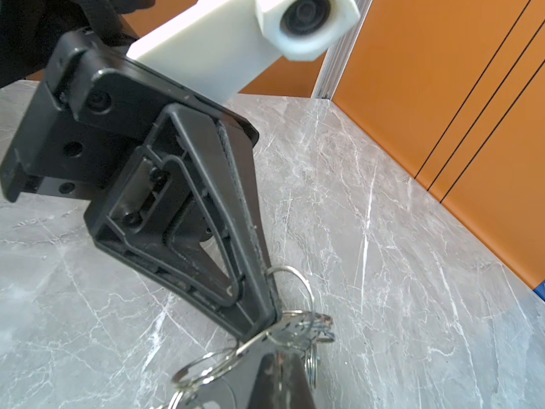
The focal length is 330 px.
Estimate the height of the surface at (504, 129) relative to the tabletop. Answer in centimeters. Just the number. 15.4
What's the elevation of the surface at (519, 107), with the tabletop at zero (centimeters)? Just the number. 19.4
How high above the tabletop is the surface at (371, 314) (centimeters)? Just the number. 0.0
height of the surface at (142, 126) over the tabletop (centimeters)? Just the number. 22.5
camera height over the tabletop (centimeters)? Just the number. 29.6
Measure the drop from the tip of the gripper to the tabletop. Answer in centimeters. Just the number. 20.4
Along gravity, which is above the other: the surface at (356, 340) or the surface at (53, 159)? surface at (53, 159)
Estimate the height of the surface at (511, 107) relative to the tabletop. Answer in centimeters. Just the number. 18.8
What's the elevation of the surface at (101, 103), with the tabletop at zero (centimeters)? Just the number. 23.3
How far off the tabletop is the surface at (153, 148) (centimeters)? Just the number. 21.9
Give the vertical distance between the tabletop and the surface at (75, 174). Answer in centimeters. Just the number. 20.2
